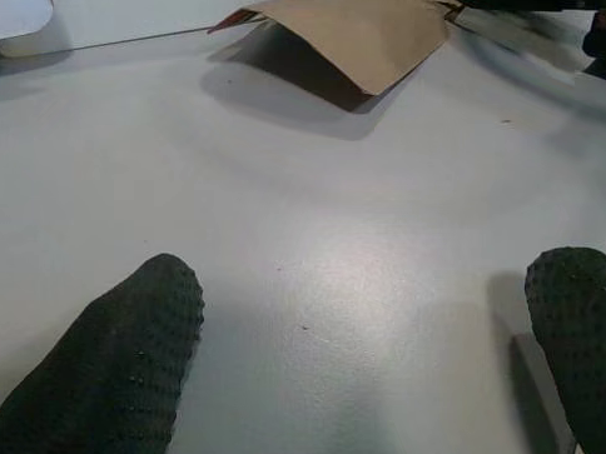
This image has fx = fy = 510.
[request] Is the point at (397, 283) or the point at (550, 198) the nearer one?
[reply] point at (397, 283)
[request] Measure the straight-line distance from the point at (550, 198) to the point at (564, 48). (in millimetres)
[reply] 91
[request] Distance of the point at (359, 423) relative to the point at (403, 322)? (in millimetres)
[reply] 24
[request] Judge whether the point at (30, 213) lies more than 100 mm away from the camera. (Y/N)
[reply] Y.
